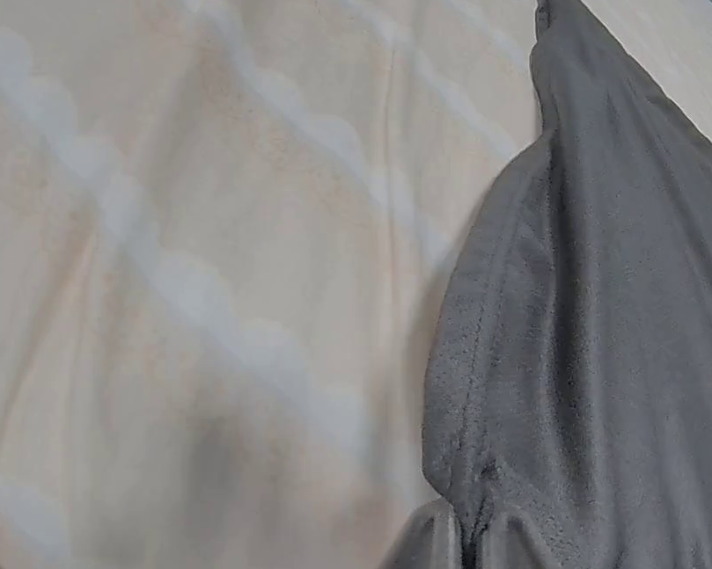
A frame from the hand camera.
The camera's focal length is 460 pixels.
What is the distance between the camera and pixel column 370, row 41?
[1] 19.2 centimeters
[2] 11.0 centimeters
[1] 19.2 centimeters
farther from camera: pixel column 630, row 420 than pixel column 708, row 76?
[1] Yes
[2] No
[2] No
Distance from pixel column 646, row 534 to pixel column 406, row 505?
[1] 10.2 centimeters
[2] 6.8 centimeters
[1] 10.2 centimeters
